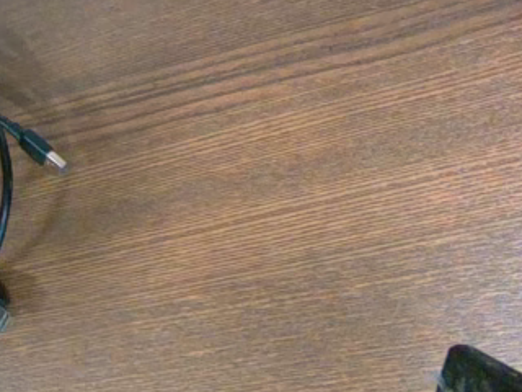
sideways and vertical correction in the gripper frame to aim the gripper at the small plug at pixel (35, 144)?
3.7 inches left, then 1.9 inches down
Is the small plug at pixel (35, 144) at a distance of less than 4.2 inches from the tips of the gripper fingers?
no
